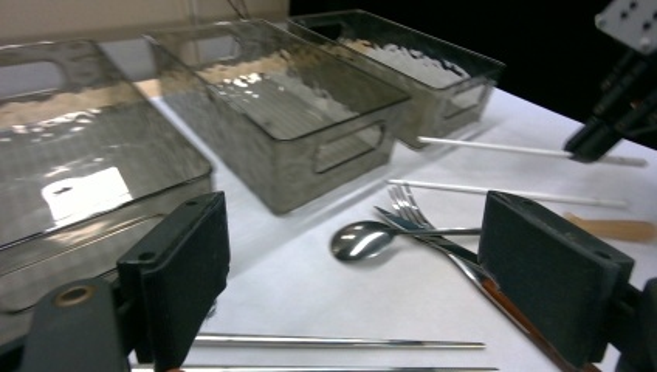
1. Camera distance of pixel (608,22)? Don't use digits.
two hundred sixty-three millimetres
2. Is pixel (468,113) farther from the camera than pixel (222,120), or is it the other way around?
pixel (468,113)
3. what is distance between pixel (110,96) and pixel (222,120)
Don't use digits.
one hundred seventy-five millimetres
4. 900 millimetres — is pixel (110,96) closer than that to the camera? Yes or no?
yes
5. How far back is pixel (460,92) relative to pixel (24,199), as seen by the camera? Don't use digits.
one hundred five millimetres
